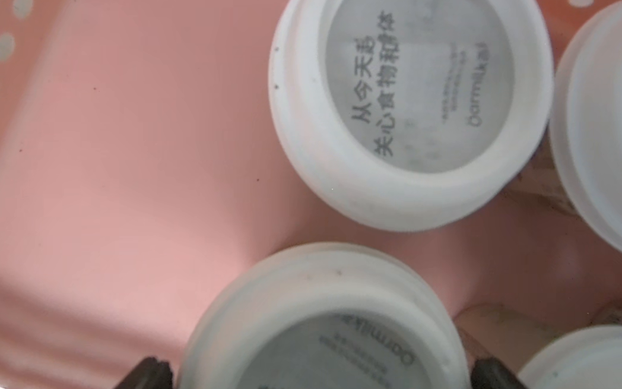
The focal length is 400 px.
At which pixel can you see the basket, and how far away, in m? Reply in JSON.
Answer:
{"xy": [122, 2], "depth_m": 0.152}

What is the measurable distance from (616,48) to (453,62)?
44mm

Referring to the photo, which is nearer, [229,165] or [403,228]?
[403,228]

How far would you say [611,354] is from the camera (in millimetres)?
105

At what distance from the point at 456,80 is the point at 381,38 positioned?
21 mm

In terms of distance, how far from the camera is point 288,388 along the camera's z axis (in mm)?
90

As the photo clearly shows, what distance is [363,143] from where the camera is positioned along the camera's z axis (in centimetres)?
9.3

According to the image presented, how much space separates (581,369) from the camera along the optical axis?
0.103 metres

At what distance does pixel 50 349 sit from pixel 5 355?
0.051 ft

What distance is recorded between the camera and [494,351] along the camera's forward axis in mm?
140

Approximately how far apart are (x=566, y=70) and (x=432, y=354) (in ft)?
0.260

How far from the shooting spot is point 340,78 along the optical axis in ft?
0.304

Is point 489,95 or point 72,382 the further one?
point 72,382

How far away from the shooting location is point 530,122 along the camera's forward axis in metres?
0.096

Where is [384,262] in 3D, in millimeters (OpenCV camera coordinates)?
(17, 14, 93)

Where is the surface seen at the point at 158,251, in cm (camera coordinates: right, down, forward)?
(-6.0, 2.0, 15.9)

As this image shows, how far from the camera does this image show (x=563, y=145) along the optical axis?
10.9cm

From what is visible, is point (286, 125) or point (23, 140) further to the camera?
point (23, 140)
